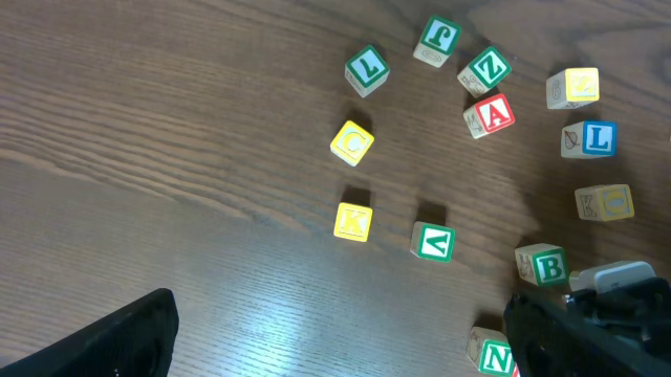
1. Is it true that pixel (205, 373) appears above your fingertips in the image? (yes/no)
No
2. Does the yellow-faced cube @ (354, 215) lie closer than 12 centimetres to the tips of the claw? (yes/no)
No
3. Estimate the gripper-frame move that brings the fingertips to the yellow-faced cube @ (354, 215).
Right 1.5 centimetres, down 8.2 centimetres, forward 19.1 centimetres
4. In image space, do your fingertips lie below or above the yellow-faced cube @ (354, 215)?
Below
